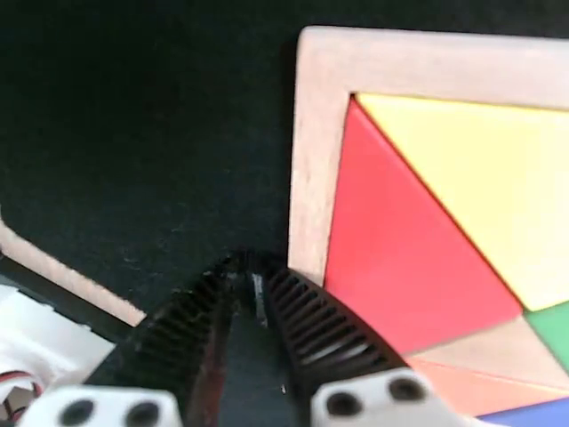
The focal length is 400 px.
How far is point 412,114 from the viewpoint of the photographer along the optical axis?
0.091 meters

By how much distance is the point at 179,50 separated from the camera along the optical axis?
0.311 ft

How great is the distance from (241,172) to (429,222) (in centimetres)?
5.2

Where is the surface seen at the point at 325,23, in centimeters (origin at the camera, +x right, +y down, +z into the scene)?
(1.0, -3.9, 8.6)

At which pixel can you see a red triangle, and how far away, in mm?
(391, 249), 114 mm

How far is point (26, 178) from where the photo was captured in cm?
12.6

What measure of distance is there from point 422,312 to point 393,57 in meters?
0.078

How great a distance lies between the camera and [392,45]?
0.275 ft

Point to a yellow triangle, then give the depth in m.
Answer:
(480, 178), 0.097 m

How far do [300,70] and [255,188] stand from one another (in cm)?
3.7

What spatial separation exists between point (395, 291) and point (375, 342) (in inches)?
1.38

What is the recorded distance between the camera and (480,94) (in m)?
0.086

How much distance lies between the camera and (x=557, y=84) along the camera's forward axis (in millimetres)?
82

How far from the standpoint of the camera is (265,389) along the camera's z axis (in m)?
0.169

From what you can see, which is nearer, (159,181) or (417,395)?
(417,395)

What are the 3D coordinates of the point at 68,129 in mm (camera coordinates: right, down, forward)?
(-59, -21, 113)

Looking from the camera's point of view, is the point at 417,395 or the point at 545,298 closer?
the point at 417,395

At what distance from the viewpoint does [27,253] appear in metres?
0.147

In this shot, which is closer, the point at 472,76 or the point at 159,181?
the point at 472,76
